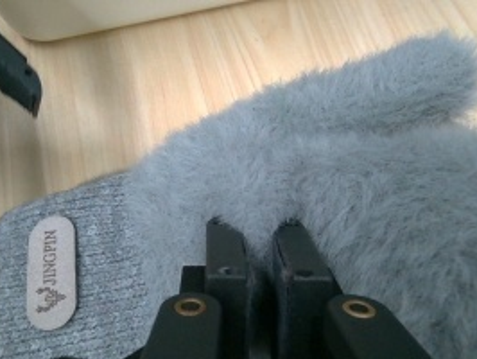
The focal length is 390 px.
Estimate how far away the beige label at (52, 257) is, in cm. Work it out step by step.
Physical span ≈ 6.4 cm
Edges: (52, 216), (52, 329)
Apparent span = 329 - 216 = 113 px
Depth = focal length × physical span / apparent span = 390 × 6.4 / 113 = 22.1 cm
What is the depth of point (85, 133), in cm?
24.7
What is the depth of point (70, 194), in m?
0.23
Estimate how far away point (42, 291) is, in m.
0.21
